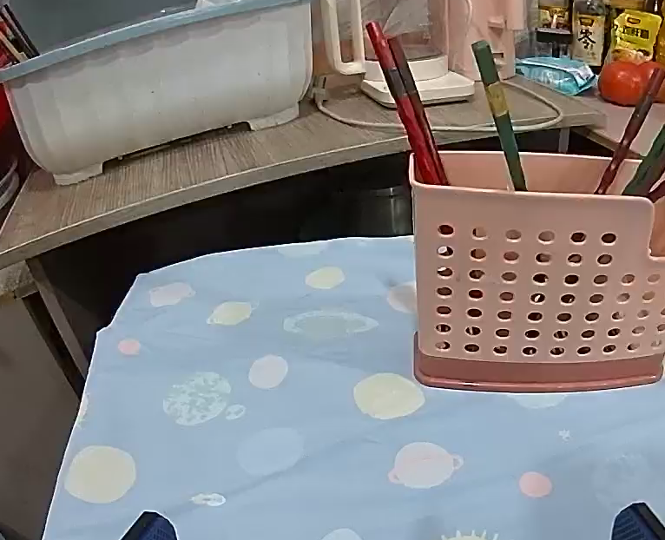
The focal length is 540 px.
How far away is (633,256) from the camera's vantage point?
280 millimetres

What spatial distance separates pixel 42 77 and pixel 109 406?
0.404m

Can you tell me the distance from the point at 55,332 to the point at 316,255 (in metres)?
0.392

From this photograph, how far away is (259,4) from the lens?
56.8 cm

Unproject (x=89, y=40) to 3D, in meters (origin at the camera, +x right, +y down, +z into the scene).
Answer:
(-0.274, -0.265, 0.519)

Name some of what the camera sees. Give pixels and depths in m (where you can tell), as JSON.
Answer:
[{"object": "kettle", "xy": [390, 26]}, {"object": "blue planet-print tablecloth", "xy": [303, 486], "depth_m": 0.296}, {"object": "pink perforated utensil holder", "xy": [550, 295], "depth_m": 0.302}, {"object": "grey-white dish rack", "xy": [155, 52], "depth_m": 0.562}]

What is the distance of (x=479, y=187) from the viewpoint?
0.336 metres

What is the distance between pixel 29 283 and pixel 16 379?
0.153m

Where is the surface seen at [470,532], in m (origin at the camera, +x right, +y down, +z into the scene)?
(0.073, 0.141, 0.256)

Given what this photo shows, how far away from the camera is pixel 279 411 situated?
35.0 cm

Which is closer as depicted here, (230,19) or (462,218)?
(462,218)

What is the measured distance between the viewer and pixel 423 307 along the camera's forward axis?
335 mm

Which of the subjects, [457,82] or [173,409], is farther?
[457,82]

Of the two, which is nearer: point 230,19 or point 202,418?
point 202,418

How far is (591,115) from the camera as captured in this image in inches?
26.57

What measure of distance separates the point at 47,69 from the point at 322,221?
1.515ft

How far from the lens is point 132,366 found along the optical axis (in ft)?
1.323

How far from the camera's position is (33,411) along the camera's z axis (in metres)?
0.678
